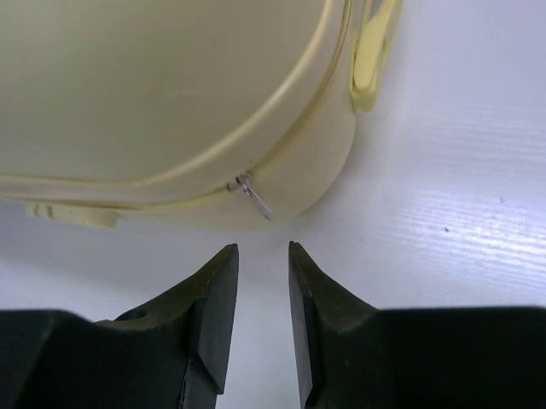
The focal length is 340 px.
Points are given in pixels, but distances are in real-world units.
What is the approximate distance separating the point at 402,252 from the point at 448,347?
0.705 feet

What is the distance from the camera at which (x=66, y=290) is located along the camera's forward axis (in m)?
0.329

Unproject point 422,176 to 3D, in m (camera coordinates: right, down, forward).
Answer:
(0.107, -0.024, 0.247)

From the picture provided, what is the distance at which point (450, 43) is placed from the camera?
0.914 ft

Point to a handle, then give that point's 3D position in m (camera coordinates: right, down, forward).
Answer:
[371,60], at (0.051, -0.081, 0.181)

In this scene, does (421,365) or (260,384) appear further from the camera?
(260,384)

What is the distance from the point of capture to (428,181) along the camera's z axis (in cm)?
24.4

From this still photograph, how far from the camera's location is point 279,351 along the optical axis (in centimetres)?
23.8

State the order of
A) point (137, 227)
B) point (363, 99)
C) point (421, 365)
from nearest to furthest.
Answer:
point (421, 365) → point (363, 99) → point (137, 227)

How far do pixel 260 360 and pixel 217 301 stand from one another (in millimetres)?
169

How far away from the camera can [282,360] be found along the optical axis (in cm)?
23.5

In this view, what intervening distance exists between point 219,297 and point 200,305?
0.016 meters

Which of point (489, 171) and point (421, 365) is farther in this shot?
point (489, 171)

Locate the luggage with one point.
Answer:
(171, 85)

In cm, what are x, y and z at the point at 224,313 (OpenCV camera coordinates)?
(-1.7, 3.3, 10.6)

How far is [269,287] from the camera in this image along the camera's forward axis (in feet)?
0.848

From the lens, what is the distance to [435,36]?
0.936 feet

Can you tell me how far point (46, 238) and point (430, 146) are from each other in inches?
15.66

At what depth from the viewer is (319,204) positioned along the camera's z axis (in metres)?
0.269
